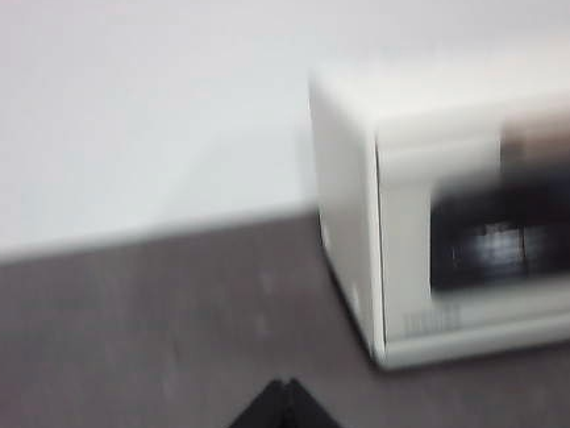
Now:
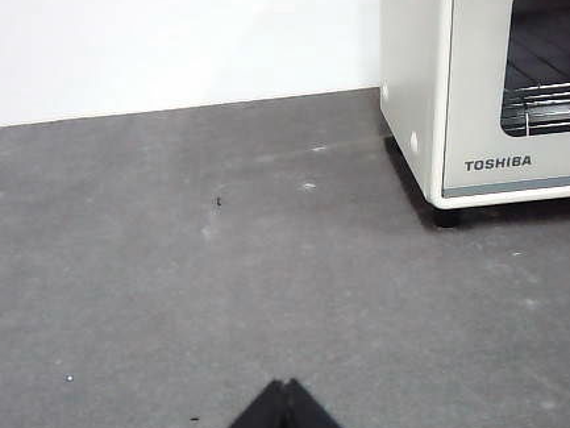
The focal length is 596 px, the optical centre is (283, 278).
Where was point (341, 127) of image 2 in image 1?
[286, 256]
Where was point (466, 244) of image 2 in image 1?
[411, 388]
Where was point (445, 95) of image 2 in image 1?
[379, 268]
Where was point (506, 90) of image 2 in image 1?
[432, 258]
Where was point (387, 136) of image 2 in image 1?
[330, 266]
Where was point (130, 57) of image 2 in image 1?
[81, 198]
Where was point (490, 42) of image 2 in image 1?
[413, 225]
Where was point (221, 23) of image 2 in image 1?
[167, 163]
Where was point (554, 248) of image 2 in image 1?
[488, 388]
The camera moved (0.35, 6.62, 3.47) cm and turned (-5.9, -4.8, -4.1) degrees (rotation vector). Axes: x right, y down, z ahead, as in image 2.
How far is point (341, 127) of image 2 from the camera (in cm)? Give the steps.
Same point in image 1: (286, 256)
Lens distortion: small
Corrected for the turn = (286, 256) rotated by (5.9, 4.8, 4.1) degrees = (340, 196)
Shift in y = 196 − 127 = 69 px
Pixels from centre = 196 − 278 = -82 px
Depth = (focal length × move down − pixels from centre × move ahead) ÷ shift = (596 × 6.62 − (-82) × 3.47) ÷ 69 = (3945.52 − (-284.54)) ÷ 69 = 4230.06 ÷ 69 = 61.3 cm
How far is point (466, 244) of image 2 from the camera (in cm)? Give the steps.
Same point in image 1: (411, 388)
Lens distortion: small
Corrected for the turn = (411, 388) rotated by (5.9, 4.8, 4.1) degrees = (456, 338)
Shift in y = 338 − 244 = 94 px
Pixels from centre = 338 − 278 = 60 px
Depth = (focal length × move down − pixels from centre × move ahead) ÷ shift = (596 × 6.62 − 60 × 3.47) ÷ 94 = (3945.52 − 208.2) ÷ 94 = 3737.32 ÷ 94 = 39.8 cm
